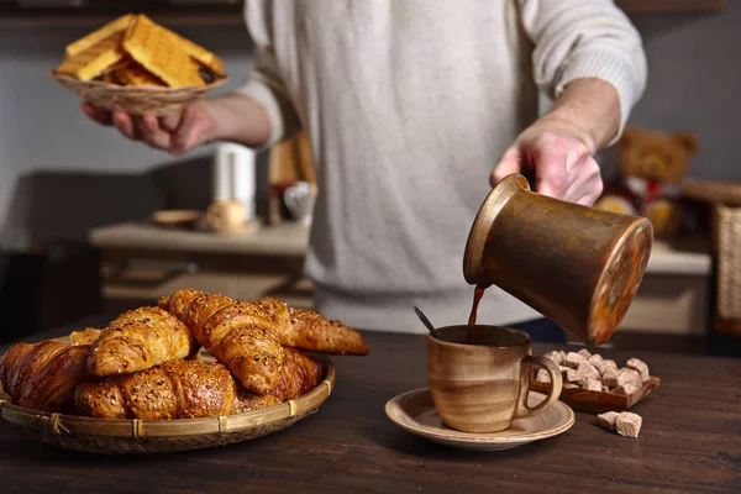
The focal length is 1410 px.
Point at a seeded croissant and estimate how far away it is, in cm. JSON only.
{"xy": [169, 394], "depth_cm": 108.7}
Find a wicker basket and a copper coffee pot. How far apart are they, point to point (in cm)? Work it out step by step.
Wicker basket: pixel (136, 95), depth ≈ 148.6 cm
Copper coffee pot: pixel (560, 258), depth ≈ 104.1 cm
Gap in the image plane ≈ 42.0 cm
Depth gap = 148.6 - 104.1 = 44.5 cm
Straight-line distance = √(gap in the image plane² + depth gap²) = √(42.0² + 44.5²) = 61.2 cm
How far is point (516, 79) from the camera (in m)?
1.622
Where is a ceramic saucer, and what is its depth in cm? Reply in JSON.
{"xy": [516, 435], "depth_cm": 109.0}
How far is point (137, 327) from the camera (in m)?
1.107
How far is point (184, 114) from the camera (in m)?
1.582
